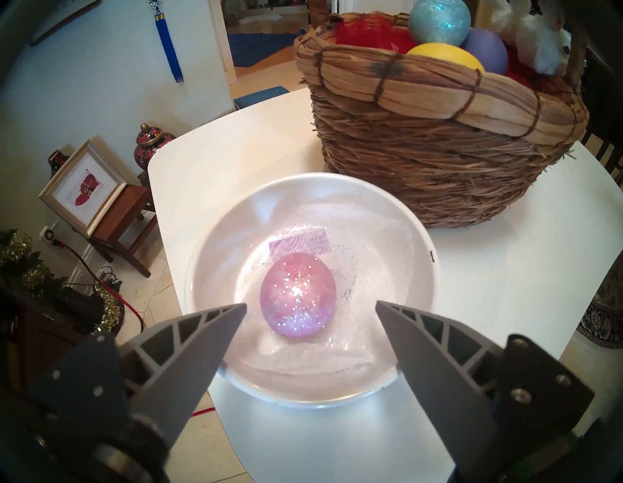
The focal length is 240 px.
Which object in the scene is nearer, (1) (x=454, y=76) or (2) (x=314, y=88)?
(1) (x=454, y=76)

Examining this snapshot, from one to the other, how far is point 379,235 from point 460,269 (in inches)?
3.01

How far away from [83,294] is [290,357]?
1214 millimetres

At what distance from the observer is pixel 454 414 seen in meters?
0.06

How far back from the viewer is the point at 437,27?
0.12 m

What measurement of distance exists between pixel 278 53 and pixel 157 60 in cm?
254.1

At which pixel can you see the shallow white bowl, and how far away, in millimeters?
(418, 269), 133 millimeters

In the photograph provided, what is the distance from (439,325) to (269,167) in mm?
224

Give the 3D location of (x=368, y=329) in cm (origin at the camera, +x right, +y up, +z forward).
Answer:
(3.5, -5.4, 14.3)

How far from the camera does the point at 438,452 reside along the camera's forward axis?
0.11m

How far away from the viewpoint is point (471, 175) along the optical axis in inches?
5.40

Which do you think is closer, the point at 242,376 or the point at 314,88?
the point at 242,376

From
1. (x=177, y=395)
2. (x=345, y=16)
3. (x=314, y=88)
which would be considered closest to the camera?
(x=177, y=395)

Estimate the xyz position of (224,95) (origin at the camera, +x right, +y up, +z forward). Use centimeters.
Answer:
(-48.8, 83.0, 123.8)

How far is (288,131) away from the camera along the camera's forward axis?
292 millimetres

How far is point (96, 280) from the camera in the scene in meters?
0.94

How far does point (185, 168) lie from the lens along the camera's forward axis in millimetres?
264

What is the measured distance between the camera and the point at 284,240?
7.16 inches
